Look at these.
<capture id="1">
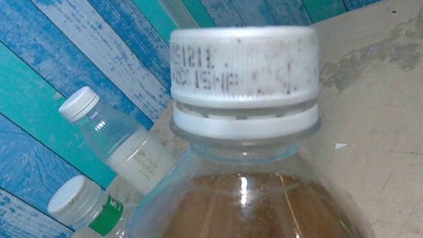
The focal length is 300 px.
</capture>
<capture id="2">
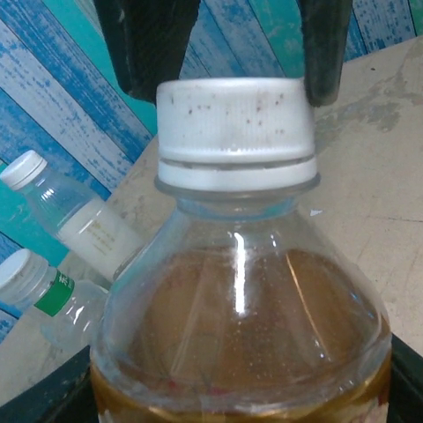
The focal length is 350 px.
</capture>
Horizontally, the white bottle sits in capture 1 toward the left.
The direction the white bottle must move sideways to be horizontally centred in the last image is right.
